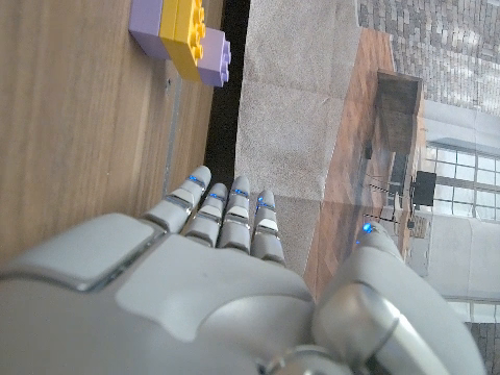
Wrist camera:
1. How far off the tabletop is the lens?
8.3 centimetres.
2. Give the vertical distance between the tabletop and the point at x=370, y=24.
33.9 centimetres.
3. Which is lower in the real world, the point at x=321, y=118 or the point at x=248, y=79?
The point at x=248, y=79.
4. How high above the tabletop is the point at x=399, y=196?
45.8 centimetres.
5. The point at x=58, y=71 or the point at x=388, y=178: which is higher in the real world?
The point at x=388, y=178.
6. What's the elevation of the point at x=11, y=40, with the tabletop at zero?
0.0 centimetres.
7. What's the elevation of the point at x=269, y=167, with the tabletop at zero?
14.0 centimetres.
